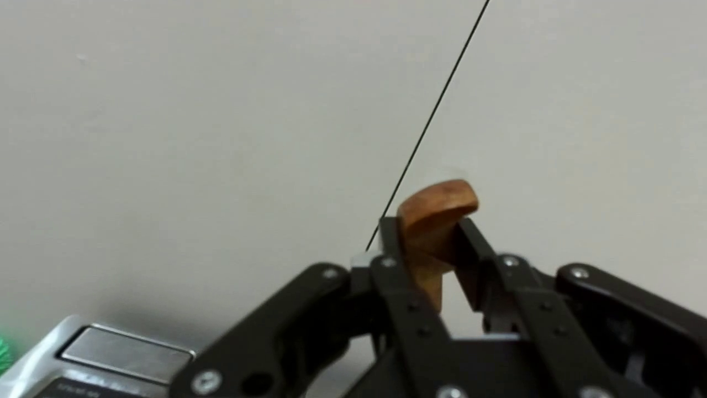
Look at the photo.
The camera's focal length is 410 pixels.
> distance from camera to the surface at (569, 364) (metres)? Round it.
around 0.08 metres
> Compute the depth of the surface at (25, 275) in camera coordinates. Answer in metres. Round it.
around 0.27 metres
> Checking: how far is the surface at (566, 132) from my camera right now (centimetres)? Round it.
around 24 centimetres
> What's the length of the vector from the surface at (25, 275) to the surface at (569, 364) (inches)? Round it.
around 13 inches
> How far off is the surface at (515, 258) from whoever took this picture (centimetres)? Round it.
around 13 centimetres
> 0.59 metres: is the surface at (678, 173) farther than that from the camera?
no
